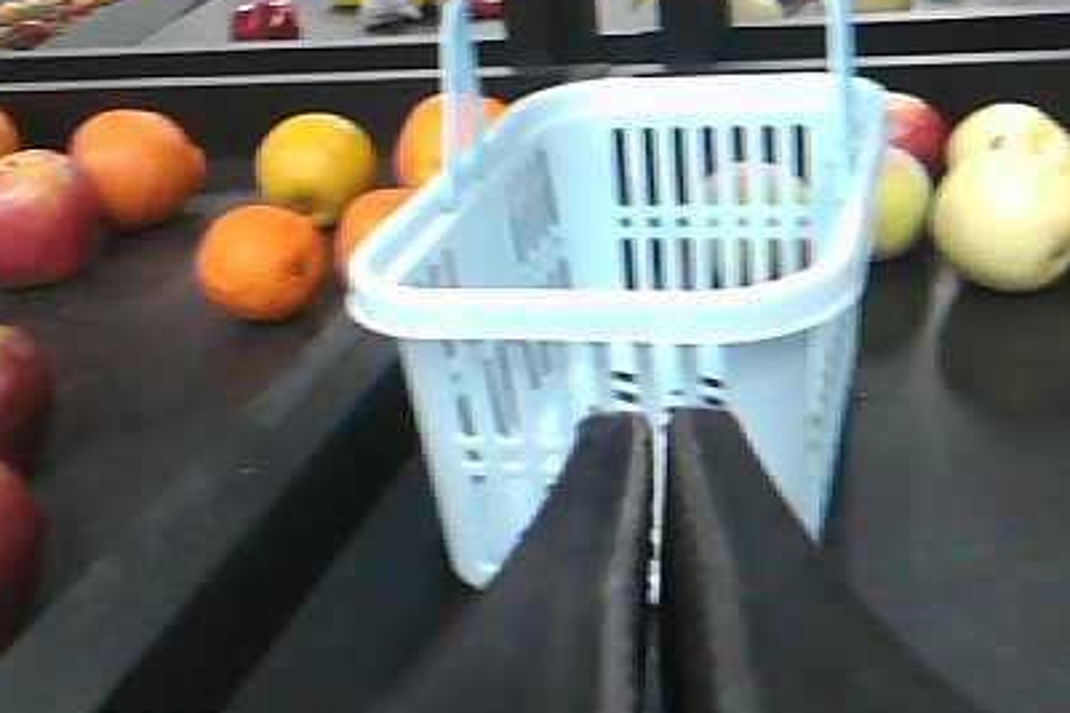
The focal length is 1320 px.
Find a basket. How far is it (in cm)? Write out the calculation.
Position in the image: (524, 409)
Opposite edges: (351, 271), (871, 243)
Size in the image = sqrt((871 - 351)**2 + (271 - 243)**2) = 521 px
Actual size ~ 20.2 cm
Distance = focal length * actual size / size in the image = 1320 * 20.2 / 521 = 51.2 cm
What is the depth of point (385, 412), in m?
0.625
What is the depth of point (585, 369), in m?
0.491
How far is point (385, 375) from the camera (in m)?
0.626
